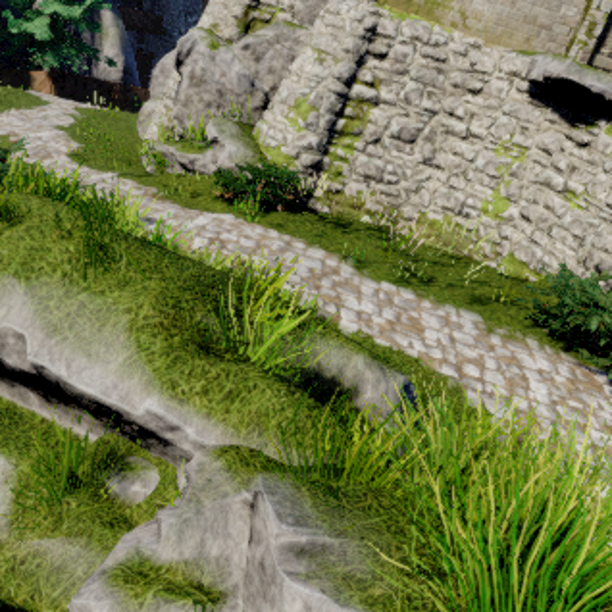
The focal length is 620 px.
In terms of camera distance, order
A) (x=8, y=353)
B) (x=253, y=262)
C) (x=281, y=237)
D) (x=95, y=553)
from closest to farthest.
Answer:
(x=95, y=553), (x=8, y=353), (x=253, y=262), (x=281, y=237)

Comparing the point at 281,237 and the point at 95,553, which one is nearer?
the point at 95,553

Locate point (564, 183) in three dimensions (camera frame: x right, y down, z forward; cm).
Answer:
(530, -248, 1319)

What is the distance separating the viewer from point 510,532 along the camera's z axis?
2.94m

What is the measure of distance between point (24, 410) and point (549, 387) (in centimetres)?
683

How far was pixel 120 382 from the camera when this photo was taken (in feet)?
14.8

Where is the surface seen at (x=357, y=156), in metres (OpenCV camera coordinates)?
(1.13, -3.39, 14.48)

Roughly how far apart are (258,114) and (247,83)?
32.5 inches

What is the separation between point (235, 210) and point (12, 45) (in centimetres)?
2516

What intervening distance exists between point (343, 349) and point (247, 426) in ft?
6.18

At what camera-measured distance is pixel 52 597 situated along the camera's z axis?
419cm

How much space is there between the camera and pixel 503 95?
45.6ft

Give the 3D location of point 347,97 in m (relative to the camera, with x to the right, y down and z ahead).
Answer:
(0.89, -4.66, 14.22)

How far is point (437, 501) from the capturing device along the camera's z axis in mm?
3104

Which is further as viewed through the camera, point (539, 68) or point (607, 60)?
point (607, 60)

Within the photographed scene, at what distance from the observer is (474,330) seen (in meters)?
9.82

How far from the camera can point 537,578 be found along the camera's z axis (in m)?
3.01

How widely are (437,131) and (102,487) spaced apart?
11968 millimetres

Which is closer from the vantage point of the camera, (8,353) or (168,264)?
(8,353)

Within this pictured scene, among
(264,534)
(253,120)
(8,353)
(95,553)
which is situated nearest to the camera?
(264,534)

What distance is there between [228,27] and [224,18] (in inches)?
9.9

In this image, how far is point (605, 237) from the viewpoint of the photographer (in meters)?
12.1

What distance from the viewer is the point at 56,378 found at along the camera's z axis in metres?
4.76
